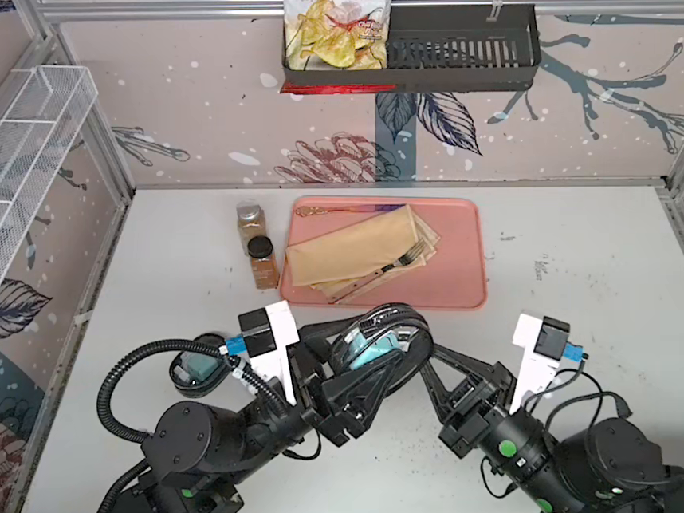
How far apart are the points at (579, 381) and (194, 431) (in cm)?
33.7
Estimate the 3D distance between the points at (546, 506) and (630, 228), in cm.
77.9
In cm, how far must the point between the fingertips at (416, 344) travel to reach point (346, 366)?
8.1
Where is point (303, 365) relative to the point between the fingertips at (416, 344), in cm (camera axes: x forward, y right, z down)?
-2.2, -10.9, 1.6
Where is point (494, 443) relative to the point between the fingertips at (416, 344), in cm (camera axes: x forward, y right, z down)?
-4.4, 6.8, 8.2
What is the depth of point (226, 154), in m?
1.22
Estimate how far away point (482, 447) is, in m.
0.54
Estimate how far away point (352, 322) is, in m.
0.58
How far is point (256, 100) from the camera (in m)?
1.11
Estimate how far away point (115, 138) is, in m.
1.18
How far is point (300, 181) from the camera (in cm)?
127.1
